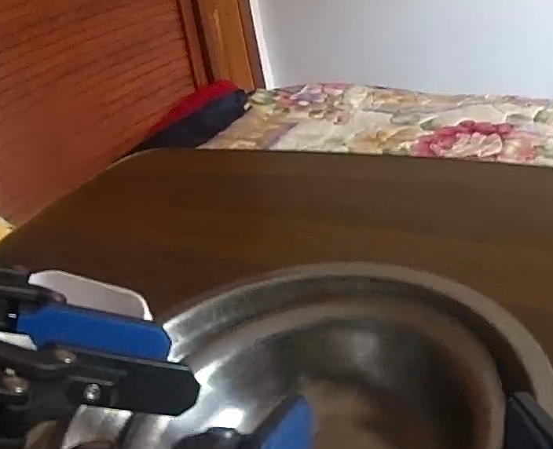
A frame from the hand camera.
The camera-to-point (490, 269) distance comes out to 311 millimetres.
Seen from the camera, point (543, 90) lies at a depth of 1917 millimetres.
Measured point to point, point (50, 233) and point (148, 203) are 101 millimetres apart.
